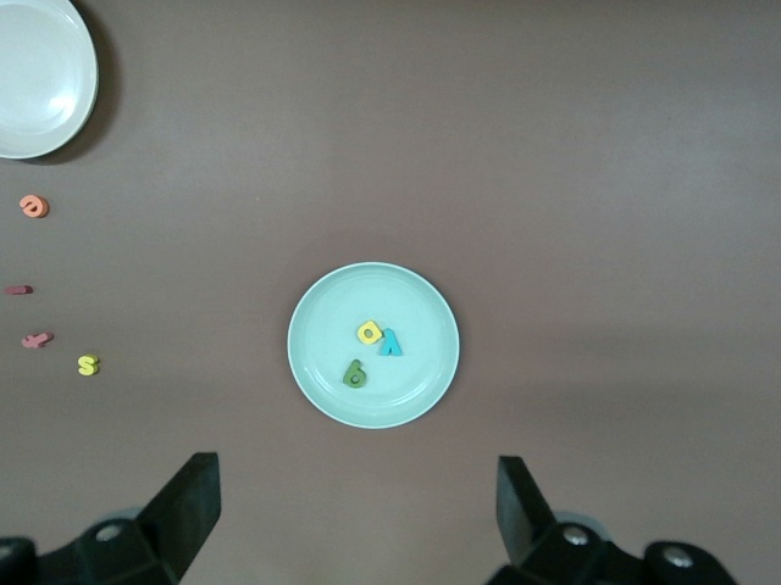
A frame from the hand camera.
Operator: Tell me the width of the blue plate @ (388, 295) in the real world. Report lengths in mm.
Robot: around 197 mm
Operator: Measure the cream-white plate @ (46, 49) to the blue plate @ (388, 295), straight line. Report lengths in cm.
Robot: around 47 cm
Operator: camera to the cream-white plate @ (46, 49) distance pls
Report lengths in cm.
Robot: around 52 cm
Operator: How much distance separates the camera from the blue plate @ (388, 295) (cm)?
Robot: around 55 cm
